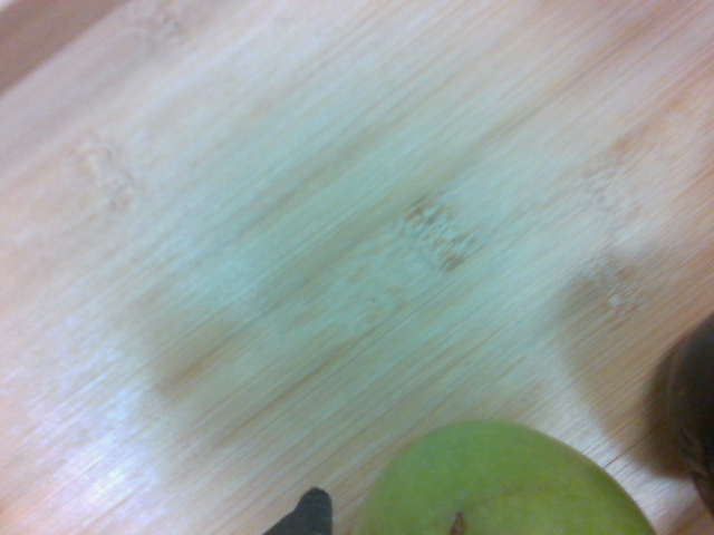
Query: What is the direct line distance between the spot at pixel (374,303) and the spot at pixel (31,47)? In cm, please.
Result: approx 8.9 centimeters
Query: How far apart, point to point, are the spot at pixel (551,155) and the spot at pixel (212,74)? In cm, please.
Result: Close to 7.8 centimeters.
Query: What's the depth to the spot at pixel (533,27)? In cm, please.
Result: Maybe 15.5 centimeters.
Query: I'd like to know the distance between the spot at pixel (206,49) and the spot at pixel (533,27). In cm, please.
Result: About 7.3 centimeters apart.
